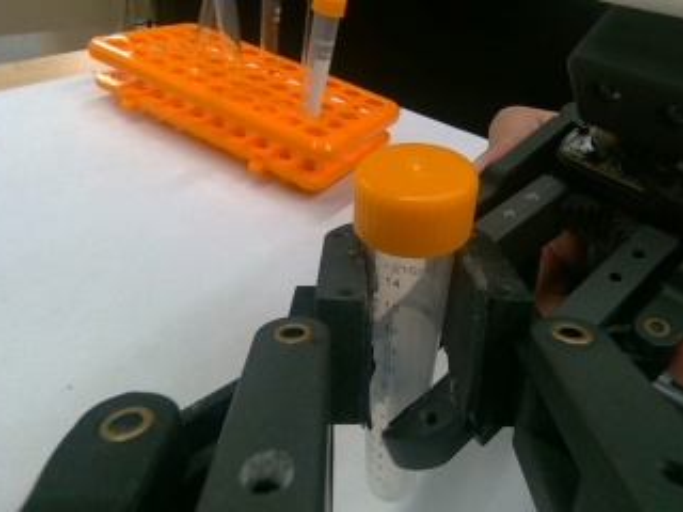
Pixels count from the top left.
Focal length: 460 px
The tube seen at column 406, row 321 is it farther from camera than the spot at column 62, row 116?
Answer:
no
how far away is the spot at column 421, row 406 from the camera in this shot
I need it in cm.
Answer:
9.7
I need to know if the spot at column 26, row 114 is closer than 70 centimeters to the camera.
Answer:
yes
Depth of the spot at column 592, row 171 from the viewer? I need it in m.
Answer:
0.137
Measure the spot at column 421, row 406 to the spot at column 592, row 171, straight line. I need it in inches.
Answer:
3.6
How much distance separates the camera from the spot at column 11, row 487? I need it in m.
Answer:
0.170
